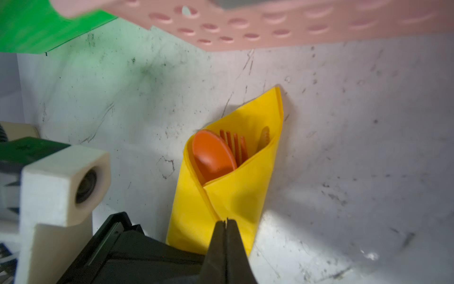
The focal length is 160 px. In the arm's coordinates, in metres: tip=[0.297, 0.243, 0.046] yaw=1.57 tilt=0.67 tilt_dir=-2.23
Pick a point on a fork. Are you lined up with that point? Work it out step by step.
Fork: pixel (240, 148)
Going straight down, the gripper lands at: (231, 219)
Gap right in the image ≈ 0.004 m
Gap up in the image ≈ 0.043 m
Image right, in the arm's axes = (cos(yaw), sin(yaw)) = (cos(1.57), sin(1.57)) = (0.001, 1.000)
Image up, in the arm's axes = (-sin(yaw), cos(yaw)) = (-1.000, 0.001)
Move = gap right × image right + gap up × image up = 0.004 × (0.001, 1.000) + 0.043 × (-1.000, 0.001) = (-0.043, 0.004) m
Target = tip + move = (0.297, 0.243) + (-0.043, 0.004) = (0.254, 0.247) m
Length of the move = √((-0.043)² + 0.004²) = 0.043 m
Lined up (within 0.02 m)? 0.043 ≥ 0.02, so no
